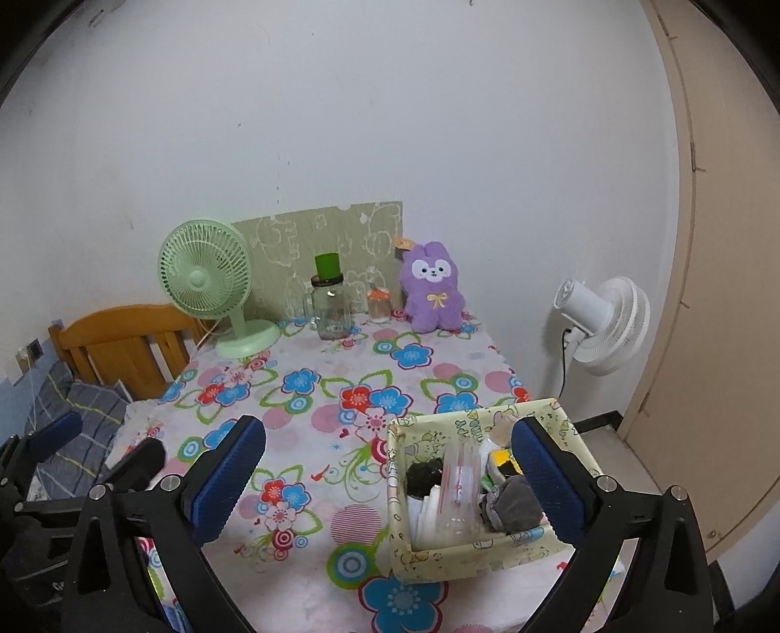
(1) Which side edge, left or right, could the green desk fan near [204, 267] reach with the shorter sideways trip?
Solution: left
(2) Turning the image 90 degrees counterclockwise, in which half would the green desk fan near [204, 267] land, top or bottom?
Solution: bottom
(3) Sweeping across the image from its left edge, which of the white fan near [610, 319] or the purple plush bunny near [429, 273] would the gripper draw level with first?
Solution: the purple plush bunny
